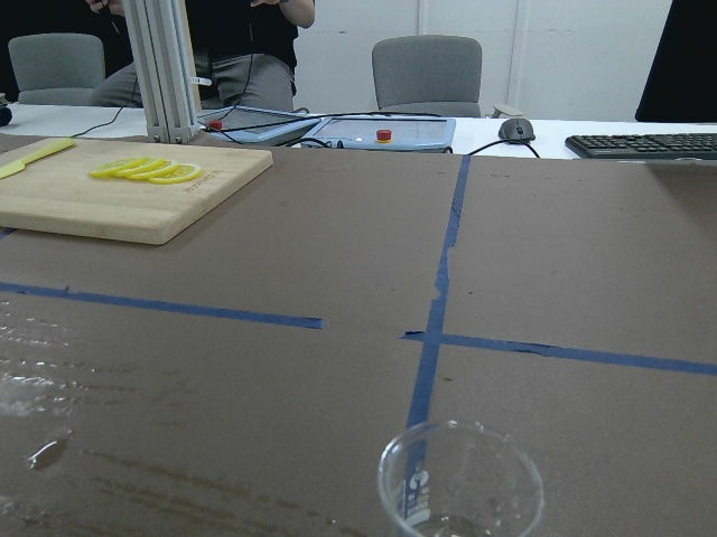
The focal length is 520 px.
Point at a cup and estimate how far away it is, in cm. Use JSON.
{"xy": [454, 478], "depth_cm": 22.9}
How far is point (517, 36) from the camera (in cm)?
230.1
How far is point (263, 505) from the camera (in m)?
0.218
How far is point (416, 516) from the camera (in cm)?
21.3
